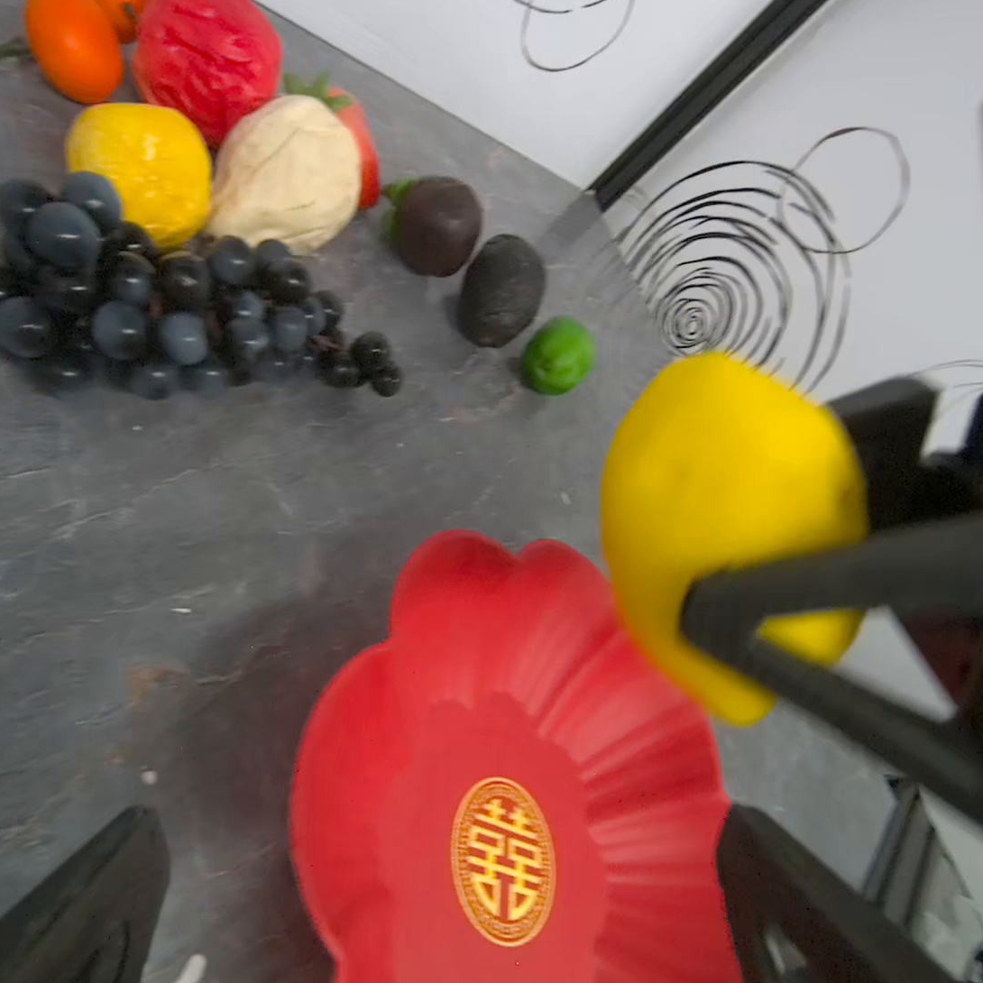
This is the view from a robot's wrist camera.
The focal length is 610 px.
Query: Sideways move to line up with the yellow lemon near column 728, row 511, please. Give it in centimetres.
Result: Right by 6.5 centimetres
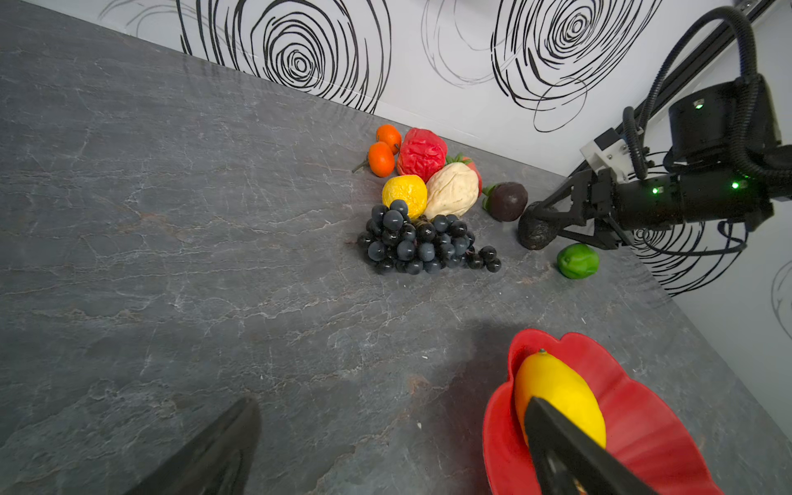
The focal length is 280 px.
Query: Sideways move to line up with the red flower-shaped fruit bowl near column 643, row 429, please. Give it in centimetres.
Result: Right by 24.2 centimetres
